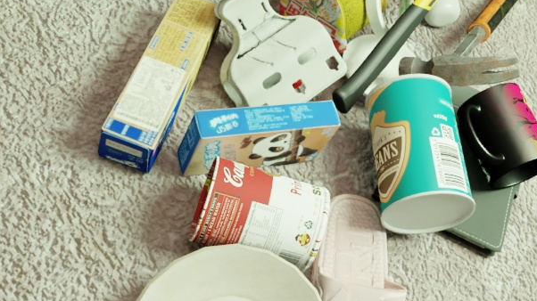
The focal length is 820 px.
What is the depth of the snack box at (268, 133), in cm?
85.5
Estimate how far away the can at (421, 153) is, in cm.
89.0
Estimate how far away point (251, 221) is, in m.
0.766
